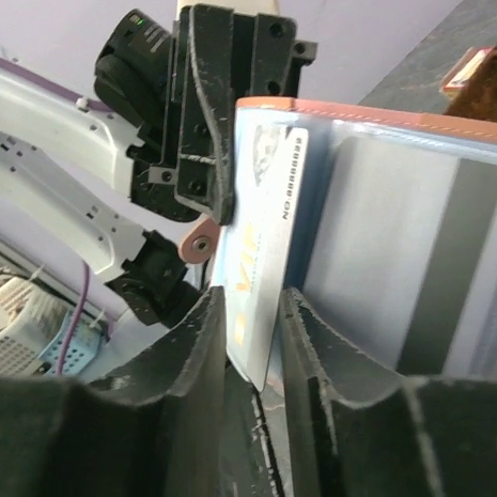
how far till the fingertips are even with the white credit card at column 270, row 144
about 43 mm
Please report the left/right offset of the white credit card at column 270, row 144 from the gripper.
right: 6 mm
